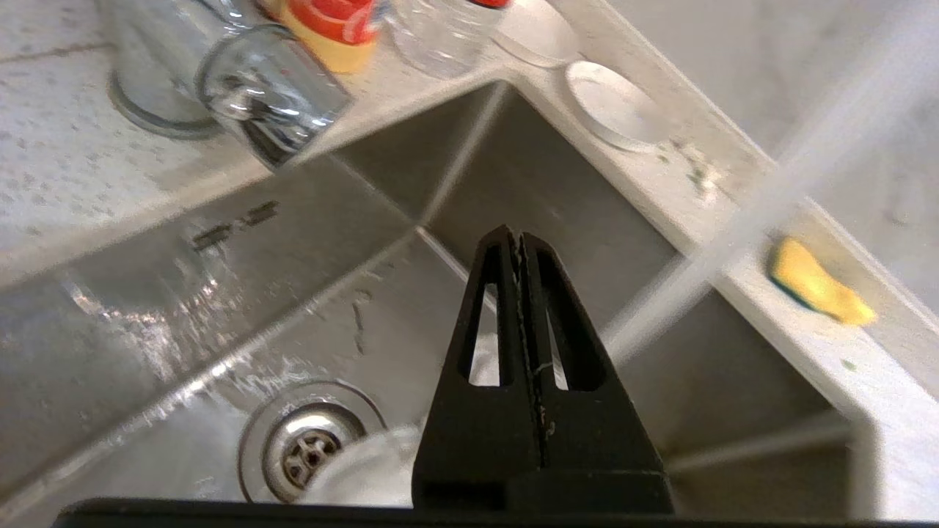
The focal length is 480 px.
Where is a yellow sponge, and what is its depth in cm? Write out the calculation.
Position in the image: (819, 281)
Edges: (772, 247), (858, 327)
Span in the image = sqrt((858 - 772)**2 + (327 - 247)**2) = 117 px
Real span ~ 10.2 cm
Distance from the camera = focal length * real span / span in the image = 480 * 10.2 / 117 = 41.8 cm
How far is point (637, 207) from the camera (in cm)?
40.4
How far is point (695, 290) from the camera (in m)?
0.41
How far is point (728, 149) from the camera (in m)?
0.44
